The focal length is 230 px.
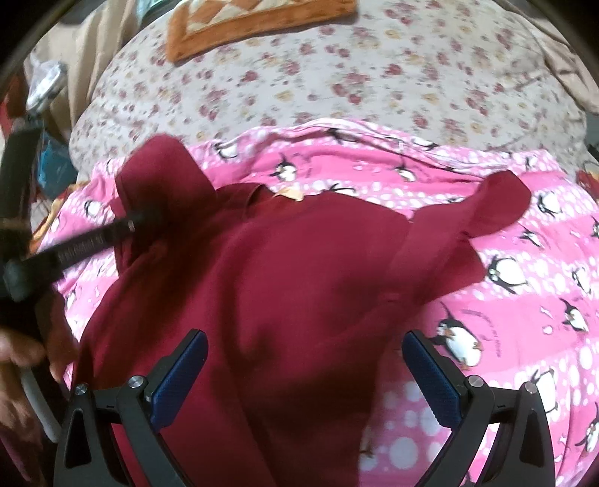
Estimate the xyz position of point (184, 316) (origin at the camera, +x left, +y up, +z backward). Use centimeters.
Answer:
(10.4, -4.5, -18.3)

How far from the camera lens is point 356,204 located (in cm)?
26.5

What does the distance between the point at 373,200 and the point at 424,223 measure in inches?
4.26

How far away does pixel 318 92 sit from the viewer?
302mm

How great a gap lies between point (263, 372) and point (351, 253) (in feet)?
0.428

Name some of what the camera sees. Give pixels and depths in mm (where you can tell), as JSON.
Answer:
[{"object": "dark red sweatshirt", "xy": [299, 284], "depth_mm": 199}, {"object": "pink penguin blanket", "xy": [524, 299]}, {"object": "sleeve", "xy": [161, 175], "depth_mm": 169}, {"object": "orange checked mat", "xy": [254, 22]}]

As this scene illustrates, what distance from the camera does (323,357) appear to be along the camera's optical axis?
0.147 meters

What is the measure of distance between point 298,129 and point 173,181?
0.214 metres

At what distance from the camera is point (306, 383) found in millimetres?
139

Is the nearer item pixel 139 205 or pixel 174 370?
pixel 174 370

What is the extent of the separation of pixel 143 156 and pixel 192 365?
18.6 cm

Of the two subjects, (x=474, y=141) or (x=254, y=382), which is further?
(x=474, y=141)

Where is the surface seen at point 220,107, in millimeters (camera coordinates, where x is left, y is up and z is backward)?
(148, 288, -330)

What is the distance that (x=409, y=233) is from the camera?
18.7 centimetres

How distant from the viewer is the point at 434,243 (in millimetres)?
156

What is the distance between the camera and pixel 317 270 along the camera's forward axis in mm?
208

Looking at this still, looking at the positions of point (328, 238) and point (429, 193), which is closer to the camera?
point (328, 238)

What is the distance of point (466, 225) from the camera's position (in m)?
0.162
